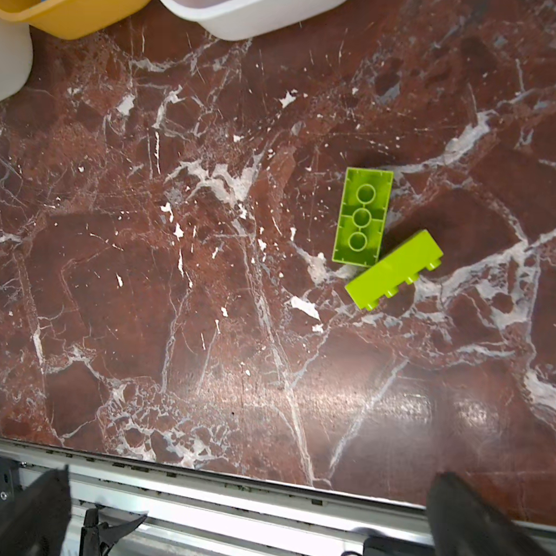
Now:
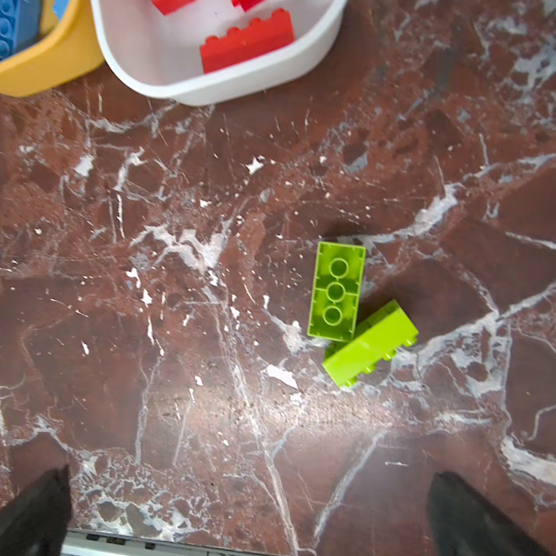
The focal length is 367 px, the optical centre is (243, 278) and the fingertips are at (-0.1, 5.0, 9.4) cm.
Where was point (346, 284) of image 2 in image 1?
[373, 210]
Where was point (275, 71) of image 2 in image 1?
out of view
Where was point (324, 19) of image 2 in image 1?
out of view
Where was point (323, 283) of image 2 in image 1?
[349, 210]
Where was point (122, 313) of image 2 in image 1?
[155, 247]
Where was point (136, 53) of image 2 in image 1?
out of view
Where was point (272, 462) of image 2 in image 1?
[291, 392]
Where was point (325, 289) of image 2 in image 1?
[351, 216]
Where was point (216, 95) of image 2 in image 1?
[253, 27]
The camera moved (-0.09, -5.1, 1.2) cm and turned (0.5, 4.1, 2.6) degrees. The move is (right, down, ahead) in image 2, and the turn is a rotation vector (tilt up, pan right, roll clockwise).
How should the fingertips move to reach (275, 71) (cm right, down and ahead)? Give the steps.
Same point in image 1: out of view, so can't triangulate
Depth by eye ≈ 22.7 cm
Right of the camera ≈ 2.0 cm
Down from the camera ≈ -12.1 cm
From the fingertips = (right, down, depth) - fingertips = (2.0, -12.1, 22.7) - (-0.1, 5.0, 9.4) = (2.1, -17.1, 13.3) cm
Would the fingertips close on that exact spot? no
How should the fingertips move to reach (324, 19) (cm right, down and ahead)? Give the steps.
Same point in image 1: out of view, so can't triangulate
Depth by eye ≈ 19.8 cm
Right of the camera ≈ 4.4 cm
Down from the camera ≈ -13.2 cm
From the fingertips = (right, down, depth) - fingertips = (4.4, -13.2, 19.8) - (-0.1, 5.0, 9.4) = (4.5, -18.2, 10.4) cm
Would the fingertips close on that exact spot? no
